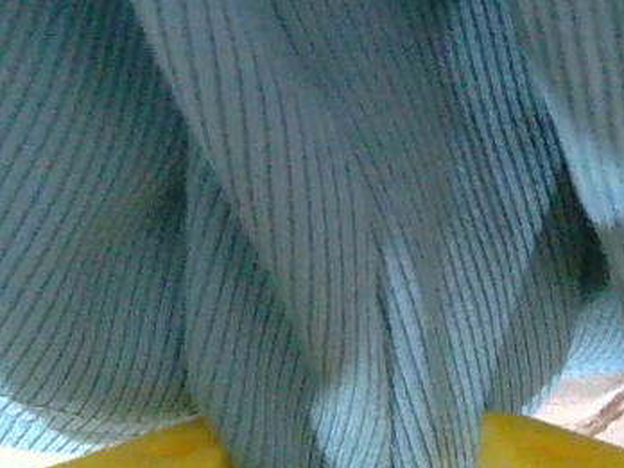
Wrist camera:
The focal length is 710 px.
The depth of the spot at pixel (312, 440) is eight centimetres.
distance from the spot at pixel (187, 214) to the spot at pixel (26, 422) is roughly three centimetres
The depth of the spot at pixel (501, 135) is nine centimetres.
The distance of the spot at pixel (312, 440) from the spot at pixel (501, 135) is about five centimetres.
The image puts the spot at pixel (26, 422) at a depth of nine centimetres.
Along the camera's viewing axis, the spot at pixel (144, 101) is eight centimetres out.
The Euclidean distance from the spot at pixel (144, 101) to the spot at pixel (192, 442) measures four centimetres.
